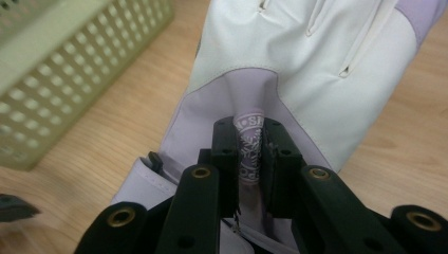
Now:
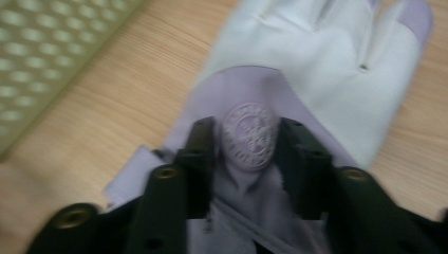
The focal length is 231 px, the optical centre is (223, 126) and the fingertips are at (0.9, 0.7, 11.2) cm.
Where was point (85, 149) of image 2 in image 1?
[102, 157]
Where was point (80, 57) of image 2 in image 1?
[98, 85]
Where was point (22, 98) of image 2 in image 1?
[52, 118]
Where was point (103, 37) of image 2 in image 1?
[116, 69]
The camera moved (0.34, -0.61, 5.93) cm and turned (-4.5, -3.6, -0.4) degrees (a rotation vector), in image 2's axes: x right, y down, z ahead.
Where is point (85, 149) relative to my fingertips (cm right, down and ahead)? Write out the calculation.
Match in image 1: (102, 157)
Lens distortion: small
Without the rotation = (102, 157) rotated by (4.5, 3.6, 0.4) degrees = (121, 137)
Shift in x = 121 - 85 = 36 px
Pixels from centre = 121 - 223 = -102 px
Depth = (focal length * move right - pixels from centre * move ahead) / shift = (231 * 0.34 - (-102) * 5.93) / 36 = (78.54 - (-604.86)) / 36 = 683.4 / 36 = 19.0 cm
Right of the camera = (x - centre x) * depth / focal length = (85 - 223) * 19.0 / 231 = -11.4 cm
Down from the camera = (y - centre y) * depth / focal length = (149 - 126) * 19.0 / 231 = 1.9 cm
Offset = (right, down, depth) - fingertips = (-11.4, 1.9, 19.0) - (0.9, 0.7, 11.2) = (-12.3, 1.2, 7.8) cm
Would the fingertips close on that exact spot? no
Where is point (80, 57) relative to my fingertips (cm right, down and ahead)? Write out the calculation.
Match in image 1: (98, 85)
Lens distortion: small
Without the rotation = (98, 85) rotated by (4.5, 3.6, 0.4) degrees = (115, 67)
Shift in x = 115 - 80 = 35 px
Pixels from centre = 115 - 223 = -108 px
Depth = (focal length * move right - pixels from centre * move ahead) / shift = (231 * 0.34 - (-108) * 5.93) / 35 = (78.54 - (-640.44)) / 35 = 718.98 / 35 = 20.5 cm
Right of the camera = (x - centre x) * depth / focal length = (80 - 223) * 20.5 / 231 = -12.7 cm
Down from the camera = (y - centre y) * depth / focal length = (57 - 126) * 20.5 / 231 = -6.1 cm
Offset = (right, down, depth) - fingertips = (-12.7, -6.1, 20.5) - (0.9, 0.7, 11.2) = (-13.6, -6.8, 9.3) cm
Would the fingertips close on that exact spot? no
